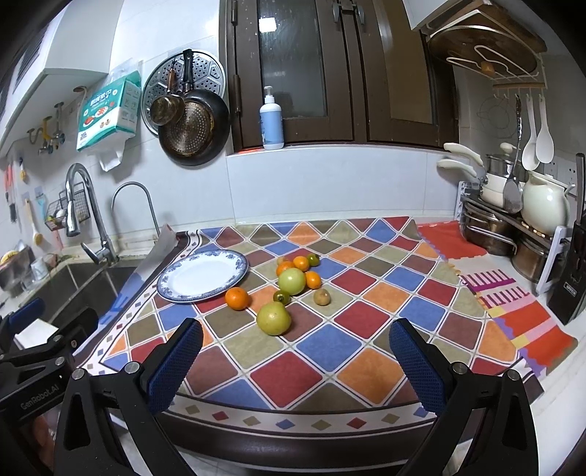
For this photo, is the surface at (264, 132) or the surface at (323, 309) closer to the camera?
surface at (323, 309)
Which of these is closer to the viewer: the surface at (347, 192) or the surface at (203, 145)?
surface at (203, 145)
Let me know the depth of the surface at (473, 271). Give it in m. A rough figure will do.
0.41
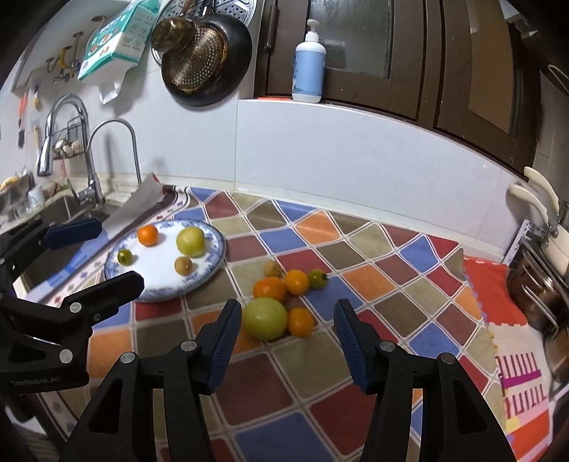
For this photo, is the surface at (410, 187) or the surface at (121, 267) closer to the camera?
surface at (121, 267)
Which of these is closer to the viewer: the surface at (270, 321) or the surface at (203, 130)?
surface at (270, 321)
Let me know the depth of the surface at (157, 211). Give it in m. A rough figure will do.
0.46
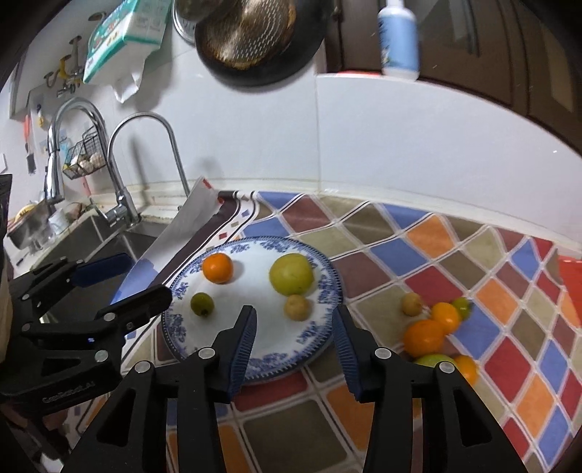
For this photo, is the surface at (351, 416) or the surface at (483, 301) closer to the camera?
surface at (351, 416)
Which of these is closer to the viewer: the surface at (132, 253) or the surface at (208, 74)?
surface at (208, 74)
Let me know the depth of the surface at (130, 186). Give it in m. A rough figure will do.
0.56
